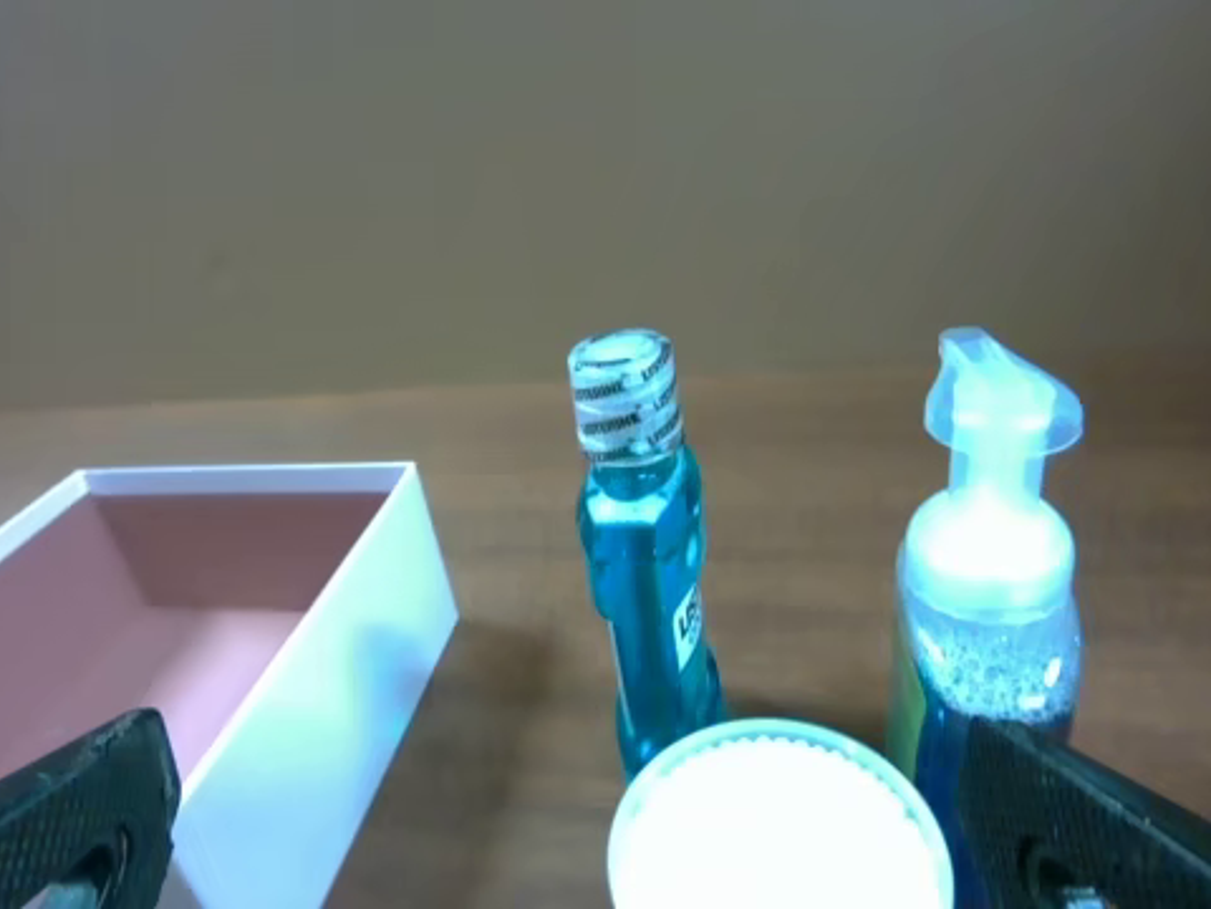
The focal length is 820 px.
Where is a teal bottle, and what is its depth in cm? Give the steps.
Pixel: (642, 534)
Edge pixels: (587, 557), (705, 545)
Size in pixels = sqrt((705 - 587)^2 + (557 - 545)^2) = 119 px
Actual size: about 3.7 cm
Distance = focal length * actual size / size in pixels = 820 * 3.7 / 119 = 25.5 cm
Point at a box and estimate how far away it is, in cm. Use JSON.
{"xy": [223, 594], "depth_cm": 44.2}
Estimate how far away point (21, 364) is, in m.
0.749
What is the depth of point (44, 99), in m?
0.612
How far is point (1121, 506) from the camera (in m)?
0.422
